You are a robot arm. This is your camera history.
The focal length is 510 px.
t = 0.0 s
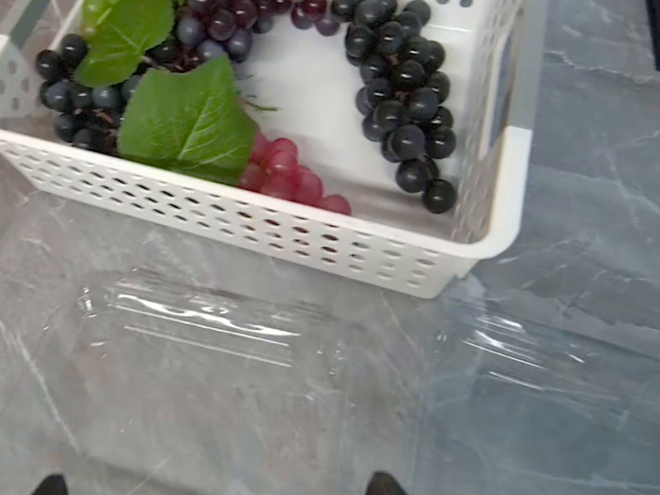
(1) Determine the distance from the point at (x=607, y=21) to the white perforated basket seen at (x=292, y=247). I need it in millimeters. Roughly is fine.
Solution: 272 millimetres.
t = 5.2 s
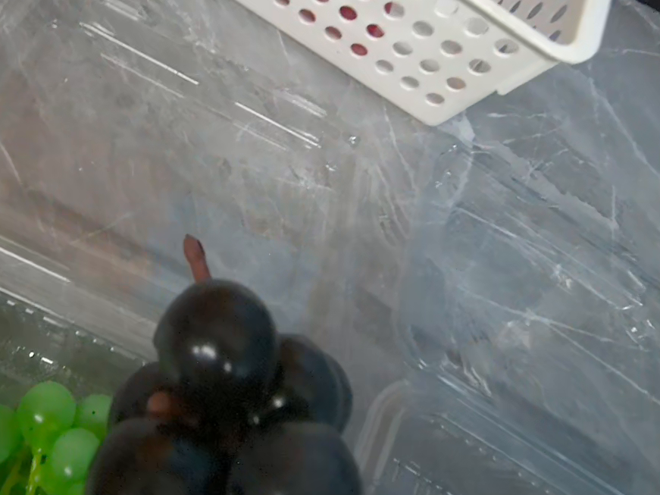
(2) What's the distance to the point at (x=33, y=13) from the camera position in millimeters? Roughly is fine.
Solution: 212 millimetres.
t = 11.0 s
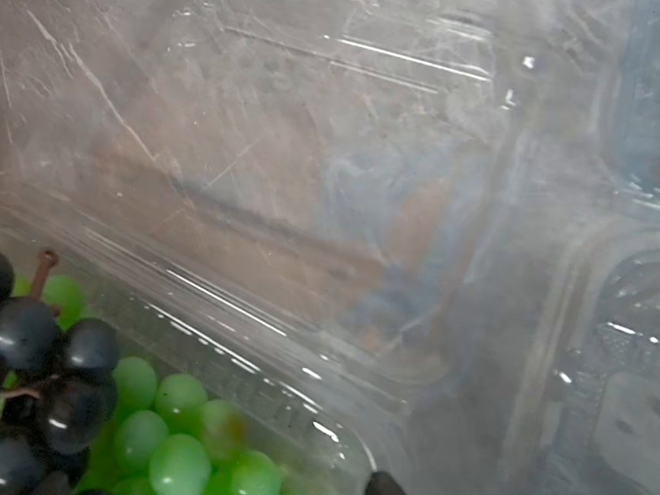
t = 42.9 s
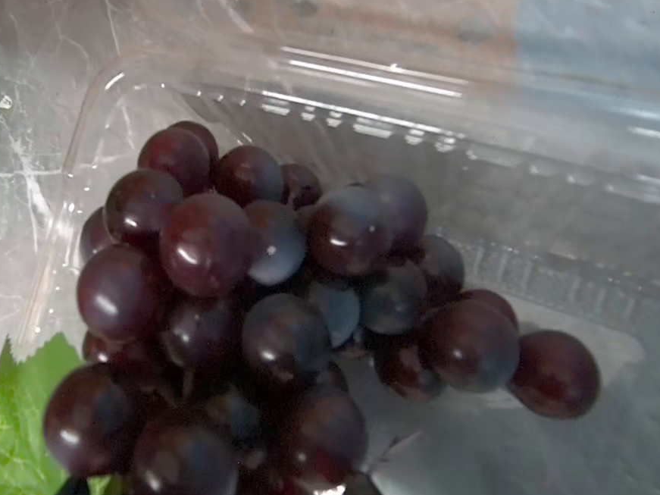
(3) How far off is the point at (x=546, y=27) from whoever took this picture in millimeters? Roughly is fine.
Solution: 159 millimetres.
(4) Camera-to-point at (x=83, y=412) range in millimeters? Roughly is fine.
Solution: 88 millimetres.
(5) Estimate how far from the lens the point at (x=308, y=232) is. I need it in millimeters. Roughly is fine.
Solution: 121 millimetres.
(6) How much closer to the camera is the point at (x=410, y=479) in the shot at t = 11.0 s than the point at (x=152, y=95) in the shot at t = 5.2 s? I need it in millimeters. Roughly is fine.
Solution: 39 millimetres.
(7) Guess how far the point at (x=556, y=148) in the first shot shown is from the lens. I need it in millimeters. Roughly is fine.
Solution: 350 millimetres.
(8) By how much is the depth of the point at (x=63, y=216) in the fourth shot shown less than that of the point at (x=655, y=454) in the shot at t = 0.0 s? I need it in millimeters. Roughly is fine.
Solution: 102 millimetres.
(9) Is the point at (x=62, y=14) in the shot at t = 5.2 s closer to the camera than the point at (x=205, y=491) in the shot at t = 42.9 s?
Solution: No.
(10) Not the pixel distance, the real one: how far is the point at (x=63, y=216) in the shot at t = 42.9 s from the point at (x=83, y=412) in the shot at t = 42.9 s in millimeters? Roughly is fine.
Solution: 123 millimetres.
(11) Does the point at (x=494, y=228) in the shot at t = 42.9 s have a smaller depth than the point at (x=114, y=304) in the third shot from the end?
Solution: Yes.
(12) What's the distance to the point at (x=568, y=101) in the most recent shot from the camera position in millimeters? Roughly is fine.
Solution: 157 millimetres.
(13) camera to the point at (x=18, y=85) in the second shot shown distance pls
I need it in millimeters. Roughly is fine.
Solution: 203 millimetres.
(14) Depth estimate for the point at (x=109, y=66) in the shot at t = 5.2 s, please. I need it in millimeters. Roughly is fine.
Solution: 224 millimetres.
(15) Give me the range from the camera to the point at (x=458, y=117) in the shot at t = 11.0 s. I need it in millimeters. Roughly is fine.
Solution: 213 millimetres.
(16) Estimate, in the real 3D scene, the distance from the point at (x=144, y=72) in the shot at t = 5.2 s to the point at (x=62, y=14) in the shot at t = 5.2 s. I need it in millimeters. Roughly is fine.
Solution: 47 millimetres.
